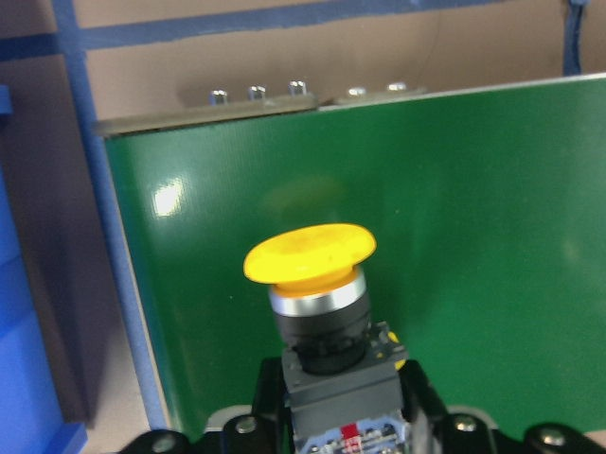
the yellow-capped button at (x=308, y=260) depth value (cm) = 13.3
